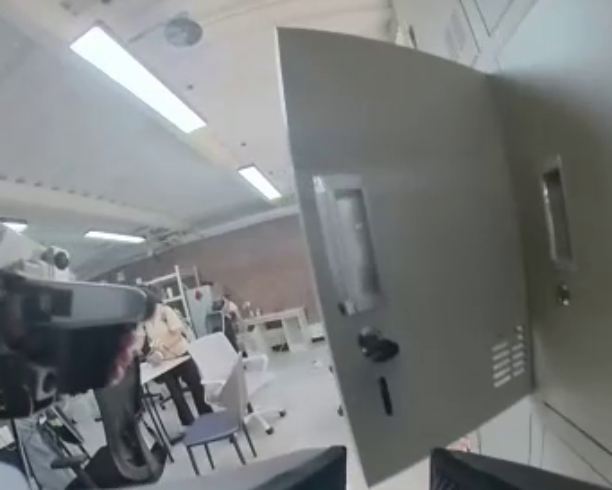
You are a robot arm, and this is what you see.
Question: Please tell me the depth of point column 223, row 259 as seen from the camera.
[A] 8.26 metres
[B] 3.05 metres
[C] 5.02 metres
[D] 13.58 metres
Answer: C

Question: Please tell me the depth of the ajar locker door near column 401, row 228 as seen from the camera.
[A] 0.15 metres
[B] 0.22 metres
Answer: B

Question: Please tell me the depth of point column 183, row 158 as seen from the camera.
[A] 3.27 metres
[B] 6.05 metres
[C] 11.22 metres
Answer: A

Question: Please tell me the depth of point column 232, row 223 as seen from the camera.
[A] 4.93 metres
[B] 2.41 metres
Answer: A

Question: Please tell me the depth of point column 490, row 279 as seen from the camera.
[A] 0.05 metres
[B] 0.11 metres
[C] 0.23 metres
Answer: C

Question: Please tell me the depth of point column 487, row 169 as seen from the camera.
[A] 0.25 metres
[B] 0.13 metres
[C] 0.47 metres
[D] 0.89 metres
Answer: A

Question: In terms of depth, which comes first from the camera: point column 255, row 245 or point column 336, row 110?
[A] point column 255, row 245
[B] point column 336, row 110
Answer: B

